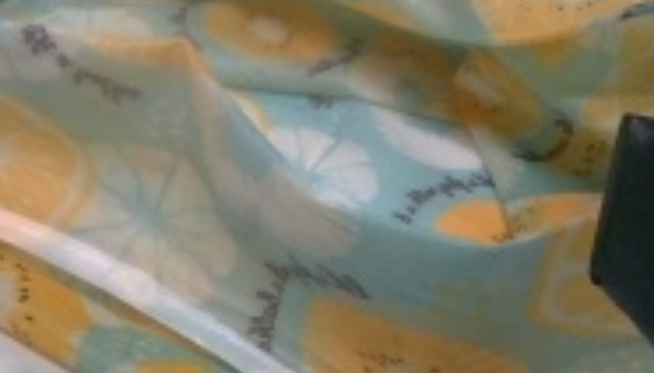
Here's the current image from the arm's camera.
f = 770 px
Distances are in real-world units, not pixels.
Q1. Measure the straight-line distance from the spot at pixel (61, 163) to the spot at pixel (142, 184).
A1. 2.0 centimetres

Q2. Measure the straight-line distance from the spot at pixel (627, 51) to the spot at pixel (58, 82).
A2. 13.3 centimetres

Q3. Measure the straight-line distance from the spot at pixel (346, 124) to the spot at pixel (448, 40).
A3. 4.9 centimetres

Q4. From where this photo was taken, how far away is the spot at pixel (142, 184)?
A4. 16.6 centimetres

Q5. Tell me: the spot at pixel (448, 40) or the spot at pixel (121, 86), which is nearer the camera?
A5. The spot at pixel (121, 86)

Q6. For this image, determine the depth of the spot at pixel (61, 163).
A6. 16.7 centimetres

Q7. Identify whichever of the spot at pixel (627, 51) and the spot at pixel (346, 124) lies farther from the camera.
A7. The spot at pixel (346, 124)

